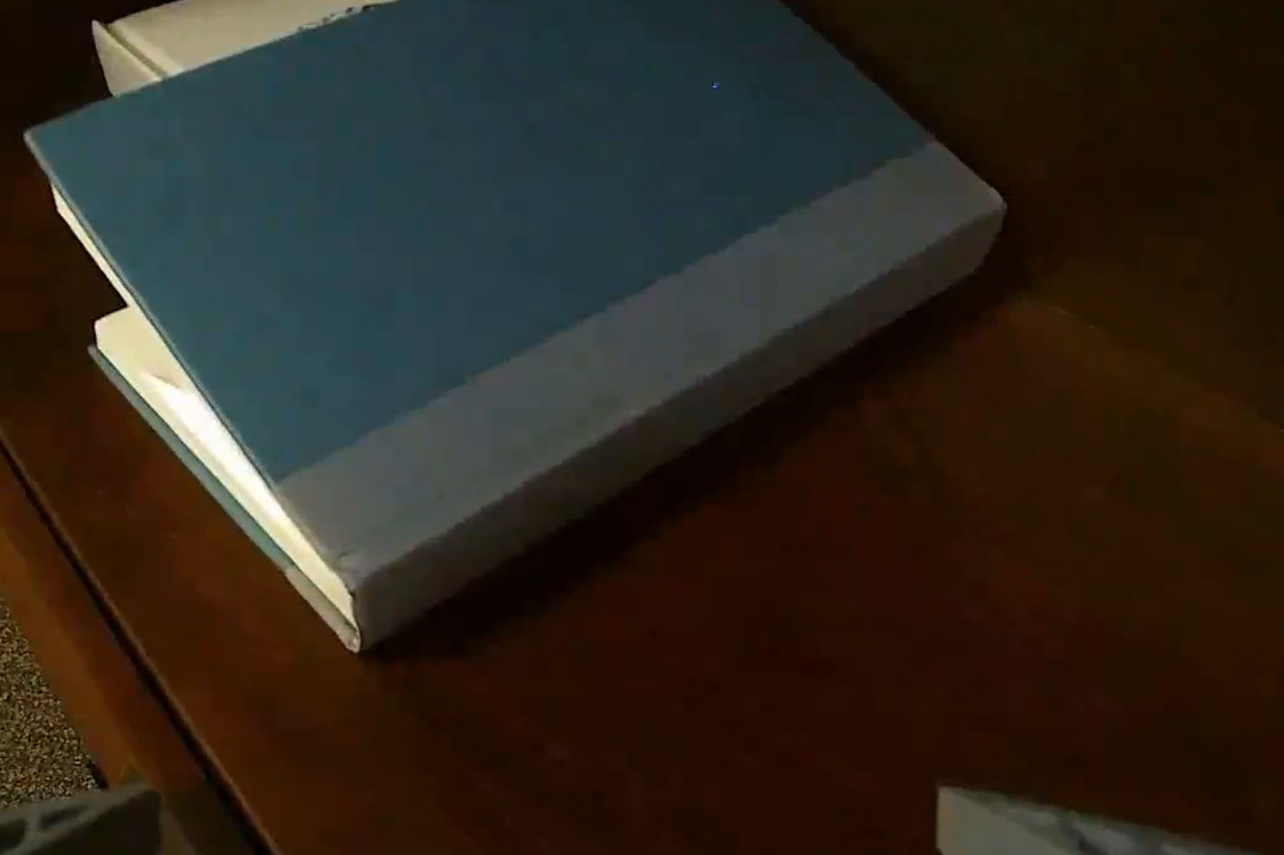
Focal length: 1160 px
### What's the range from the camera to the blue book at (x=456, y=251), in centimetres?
The z-distance from the camera to the blue book at (x=456, y=251) is 30.5 cm.

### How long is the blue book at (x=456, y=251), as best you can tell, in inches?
The longest visible dimension of the blue book at (x=456, y=251) is 9.6 in.

